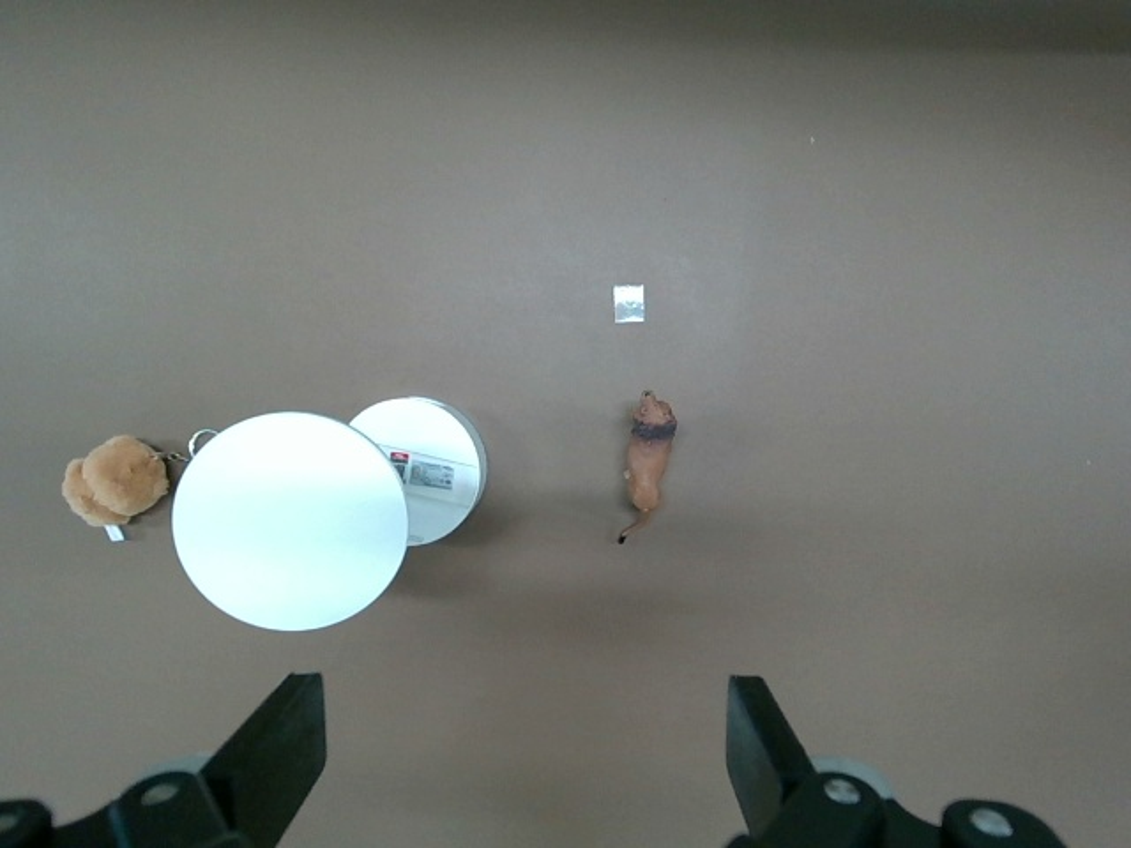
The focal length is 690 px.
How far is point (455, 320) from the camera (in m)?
0.559
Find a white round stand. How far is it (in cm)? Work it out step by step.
Position in the image: (288, 504)
Edge pixels: (172, 521), (407, 521)
Span in the image = 407 - 172 = 235 px
Actual span ≈ 11.8 cm
Distance from the camera = focal length * actual span / span in the image = 690 * 11.8 / 235 = 34.6 cm
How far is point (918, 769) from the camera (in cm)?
58.4
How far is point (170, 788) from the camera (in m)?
0.105
